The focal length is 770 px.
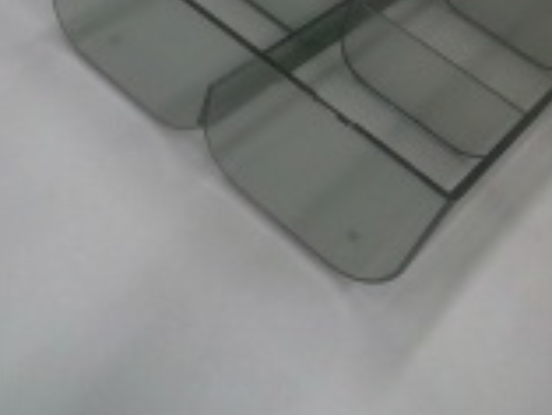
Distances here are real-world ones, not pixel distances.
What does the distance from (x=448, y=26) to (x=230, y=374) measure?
0.486 ft

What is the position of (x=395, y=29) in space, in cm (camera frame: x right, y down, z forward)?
(3.3, -4.9, 21.4)

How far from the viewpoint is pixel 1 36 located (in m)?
0.212

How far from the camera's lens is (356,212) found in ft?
0.569

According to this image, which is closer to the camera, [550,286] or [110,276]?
[110,276]

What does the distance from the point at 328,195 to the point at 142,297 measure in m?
0.049

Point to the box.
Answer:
(384,8)

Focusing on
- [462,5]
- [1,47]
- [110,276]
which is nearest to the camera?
[110,276]

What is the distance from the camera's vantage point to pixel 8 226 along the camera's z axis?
0.177 metres

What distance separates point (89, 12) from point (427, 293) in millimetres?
113

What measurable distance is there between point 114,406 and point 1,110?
0.085m

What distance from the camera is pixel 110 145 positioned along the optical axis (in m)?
0.199

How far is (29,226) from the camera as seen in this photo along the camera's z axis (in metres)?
0.179

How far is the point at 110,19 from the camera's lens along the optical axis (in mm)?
193

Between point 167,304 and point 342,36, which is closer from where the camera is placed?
point 167,304

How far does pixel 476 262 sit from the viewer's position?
0.208 meters

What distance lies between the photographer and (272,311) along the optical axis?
7.22 inches

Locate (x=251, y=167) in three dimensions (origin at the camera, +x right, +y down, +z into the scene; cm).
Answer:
(-0.7, -1.0, 19.1)
